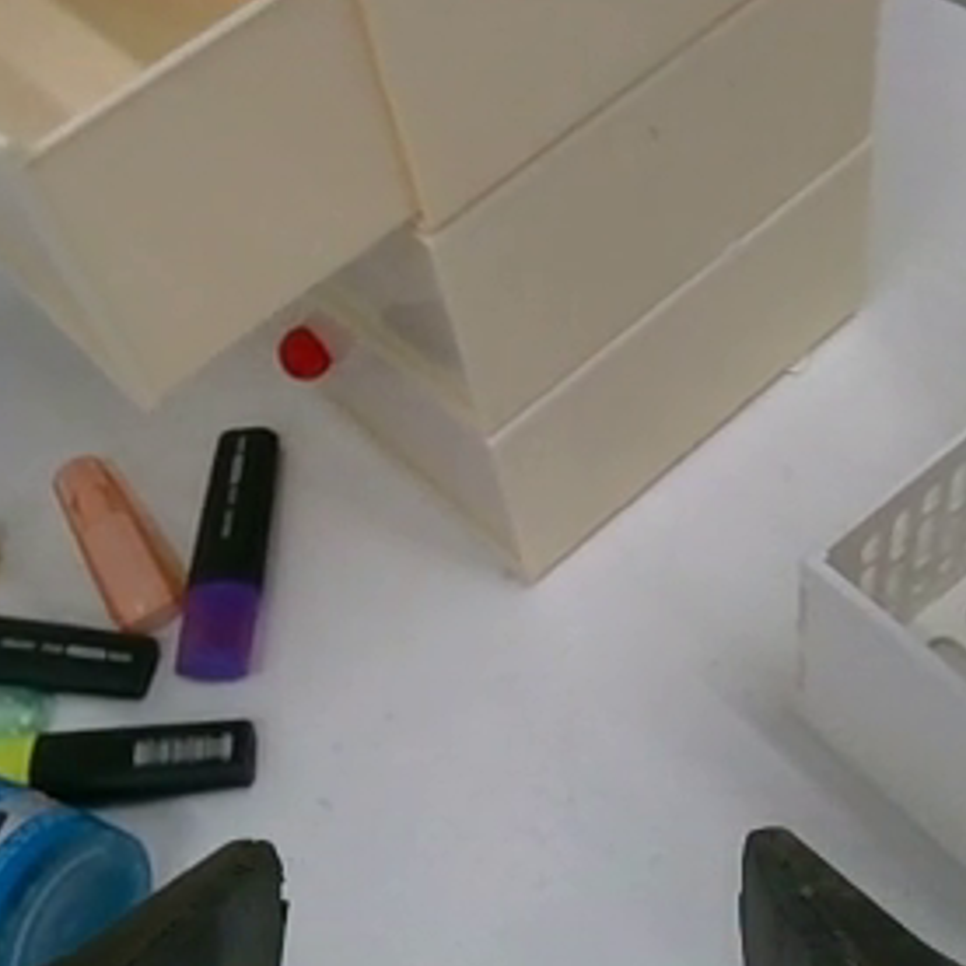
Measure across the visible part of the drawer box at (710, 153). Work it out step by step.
Actual span: about 16.8 cm
Endpoints: (415, 352), (874, 43)
Apparent span = sqrt((874 - 415)^2 + (352 - 43)^2) = 553 px
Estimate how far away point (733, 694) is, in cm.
44.9
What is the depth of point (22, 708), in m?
0.47
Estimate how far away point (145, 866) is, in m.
0.42
